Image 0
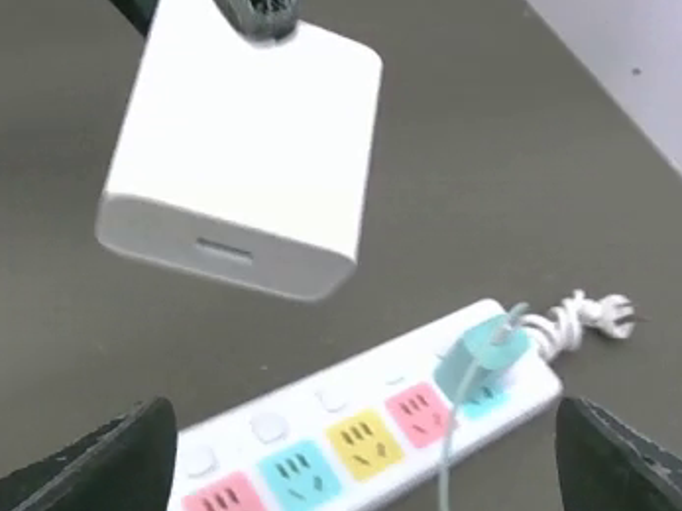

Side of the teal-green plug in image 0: right.
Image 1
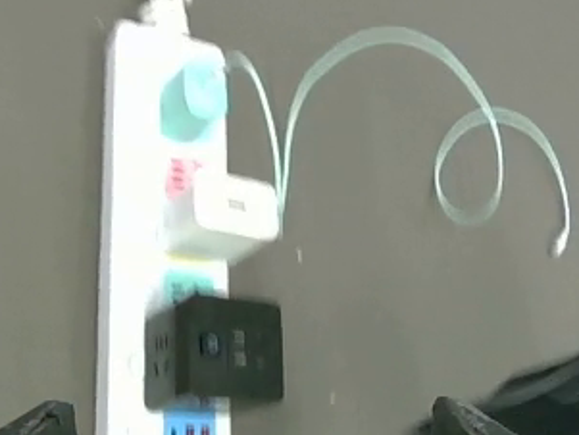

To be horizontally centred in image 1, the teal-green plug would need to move right.
